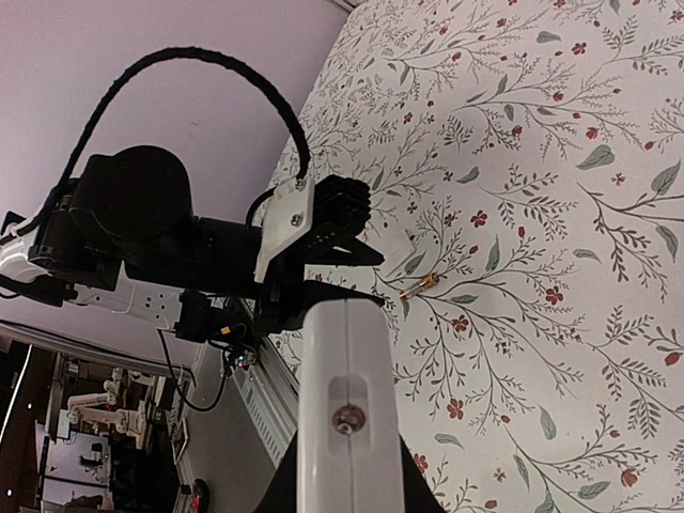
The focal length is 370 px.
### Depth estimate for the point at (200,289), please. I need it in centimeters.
Close to 25.5 centimeters.

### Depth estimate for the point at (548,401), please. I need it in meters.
It's about 0.217 meters away.

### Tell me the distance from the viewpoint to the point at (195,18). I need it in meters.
The camera is 0.633 meters from the point at (195,18).

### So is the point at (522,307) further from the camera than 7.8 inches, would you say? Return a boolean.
true

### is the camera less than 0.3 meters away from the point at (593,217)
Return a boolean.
true

